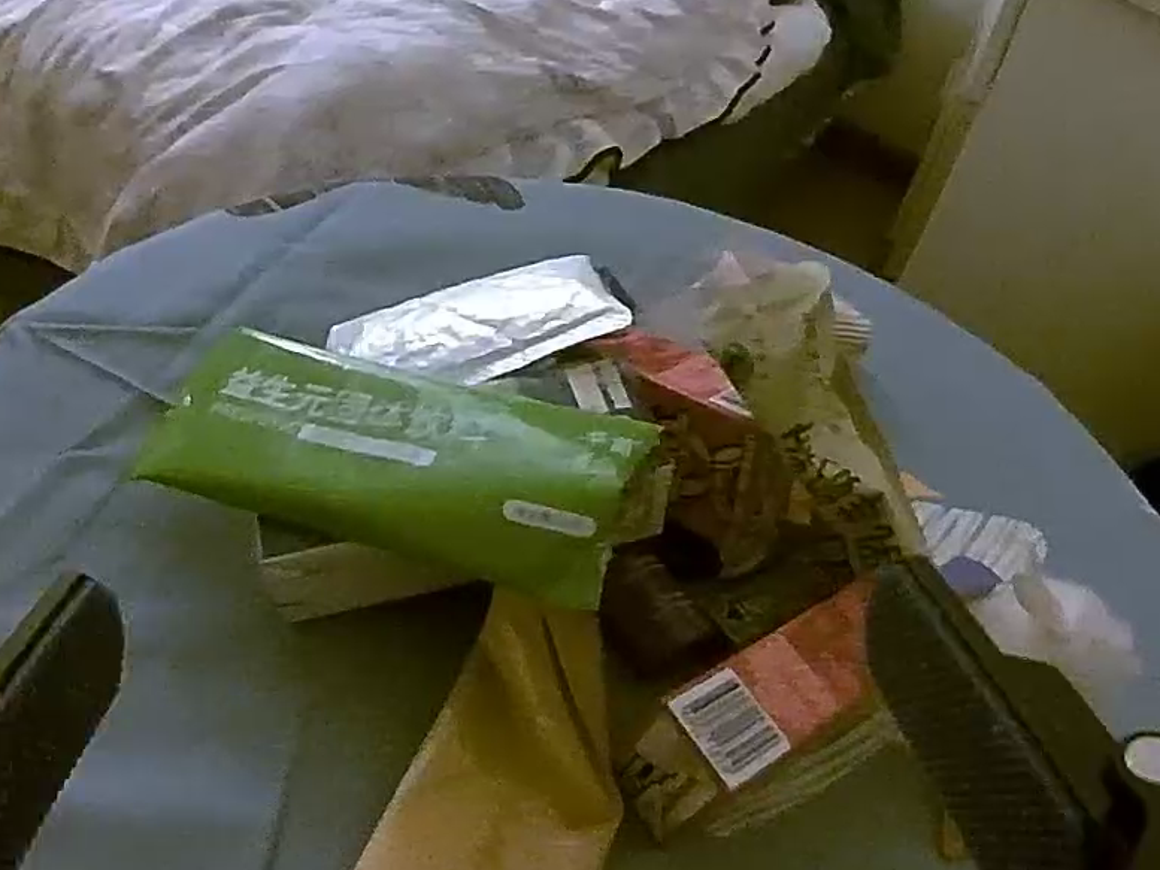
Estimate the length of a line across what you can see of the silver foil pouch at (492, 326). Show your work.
Real size ≈ 8.2 cm
Edges: (375, 365), (612, 287)
Size in pixels = √((612 − 375)² + (365 − 287)²) = 250 px
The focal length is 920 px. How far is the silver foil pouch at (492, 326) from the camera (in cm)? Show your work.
Depth = focal length × real size / size in pixels = 920 × 8.2 / 250 = 30.2 cm
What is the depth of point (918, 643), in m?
0.09
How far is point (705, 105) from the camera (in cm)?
100.4
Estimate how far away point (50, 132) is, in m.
0.76
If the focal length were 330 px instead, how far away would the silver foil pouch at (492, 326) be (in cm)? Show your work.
Depth = focal length × real size / size in pixels = 330 × 8.2 / 250 = 10.8 cm
